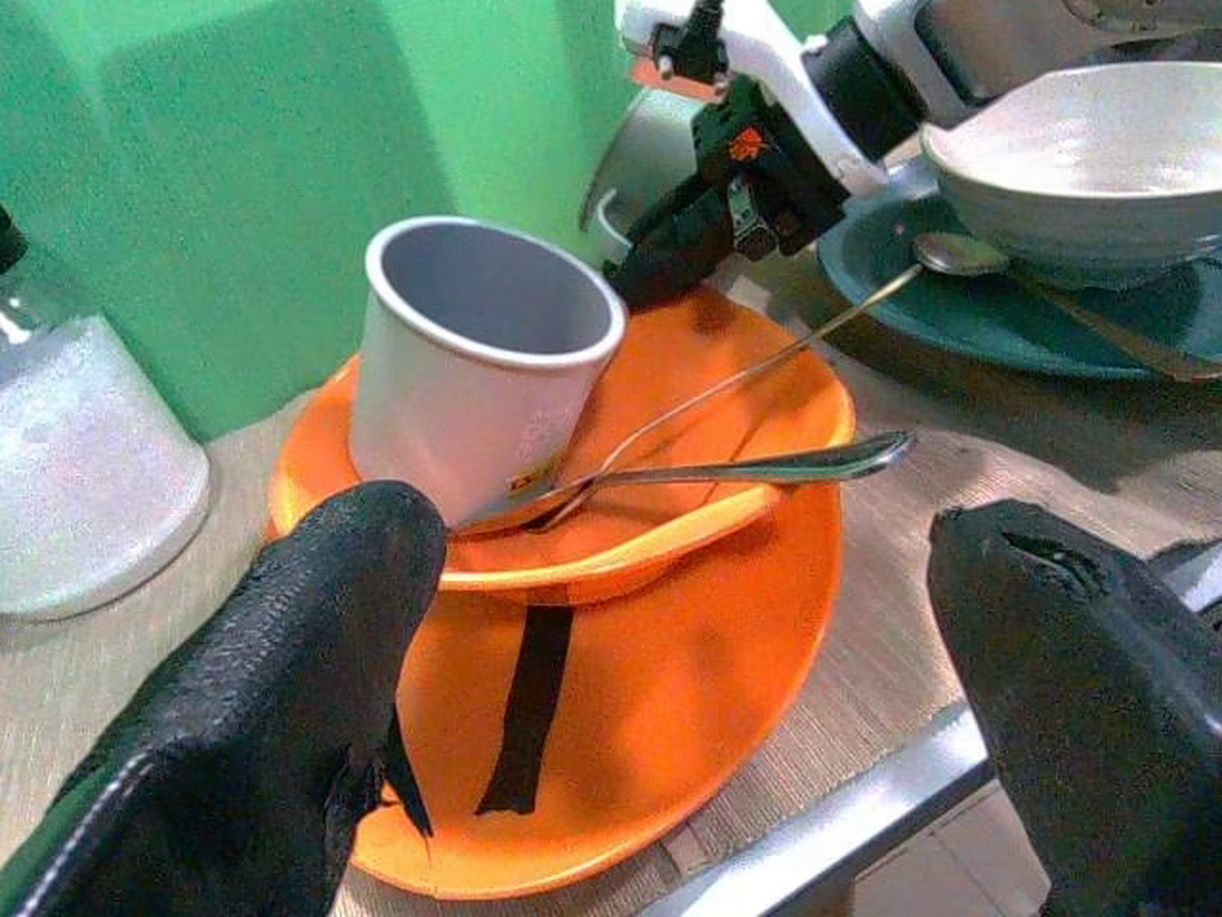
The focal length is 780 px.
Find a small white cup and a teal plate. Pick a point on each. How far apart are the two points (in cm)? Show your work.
Small white cup: at (503, 371), depth ~ 21.6 cm
Teal plate: at (986, 319), depth ~ 33.9 cm
Difference in the image plane ~ 19.6 cm
Depth difference = 33.9 - 21.6 = 12.3 cm
Distance = sqrt(difference in the image plane**2 + depth difference**2) = sqrt(19.6**2 + 12.3**2) = 23.1 cm
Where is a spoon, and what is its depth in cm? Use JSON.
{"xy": [842, 463], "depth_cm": 18.0}
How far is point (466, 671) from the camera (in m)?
0.249
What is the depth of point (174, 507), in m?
0.332
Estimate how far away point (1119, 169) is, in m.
0.363
